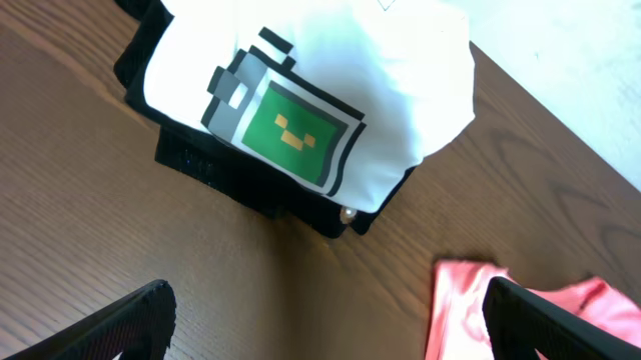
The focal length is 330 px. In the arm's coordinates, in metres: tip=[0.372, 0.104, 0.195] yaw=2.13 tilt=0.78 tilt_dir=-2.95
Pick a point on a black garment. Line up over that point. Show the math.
Black garment: pixel (190, 150)
Going straight down, the gripper lands at: (241, 275)
Gap right in the image ≈ -0.051 m
Gap up in the image ≈ 0.094 m
Image right, in the arm's axes = (cos(yaw), sin(yaw)) = (cos(2.13), sin(2.13)) = (-0.531, 0.848)
Image up, in the arm's axes = (-sin(yaw), cos(yaw)) = (-0.848, -0.531)
Move = gap right × image right + gap up × image up = -0.051 × (-0.531, 0.848) + 0.094 × (-0.848, -0.531) = (-0.053, -0.093) m
Target = tip + move = (0.372, 0.104) + (-0.053, -0.093) = (0.319, 0.011) m
Length of the move = √((-0.053)² + (-0.093)²) = 0.107 m
Lined up before moving (within 0.02 m)? 0.107 ≥ 0.02, so no
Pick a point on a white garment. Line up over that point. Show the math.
White garment: pixel (384, 58)
Going straight down, the gripper lands at: (241, 275)
Gap right in the image ≈ 0.088 m
Gap up in the image ≈ 0.171 m
Image right, in the arm's axes = (cos(yaw), sin(yaw)) = (cos(2.13), sin(2.13)) = (-0.531, 0.848)
Image up, in the arm's axes = (-sin(yaw), cos(yaw)) = (-0.848, -0.531)
Move = gap right × image right + gap up × image up = 0.088 × (-0.531, 0.848) + 0.171 × (-0.848, -0.531) = (-0.192, -0.016) m
Target = tip + move = (0.372, 0.104) + (-0.192, -0.016) = (0.180, 0.088) m
Length of the move = √((-0.192)² + (-0.016)²) = 0.193 m
Lined up before moving (within 0.02 m)? 0.193 ≥ 0.02, so no
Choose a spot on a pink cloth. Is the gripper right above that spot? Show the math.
Pink cloth: pixel (459, 339)
Going straight down, the gripper lands at: (241, 275)
Gap right in the image ≈ 0.223 m
Gap up in the image ≈ -0.064 m
Image right, in the arm's axes = (cos(yaw), sin(yaw)) = (cos(2.13), sin(2.13)) = (-0.531, 0.848)
Image up, in the arm's axes = (-sin(yaw), cos(yaw)) = (-0.848, -0.531)
Move = gap right × image right + gap up × image up = 0.223 × (-0.531, 0.848) + (-0.064) × (-0.848, -0.531) = (-0.064, 0.223) m
Target = tip + move = (0.372, 0.104) + (-0.064, 0.223) = (0.308, 0.327) m
Length of the move = √((-0.064)² + 0.223²) = 0.232 m
Lined up (within 0.02 m)? 0.232 ≥ 0.02, so no
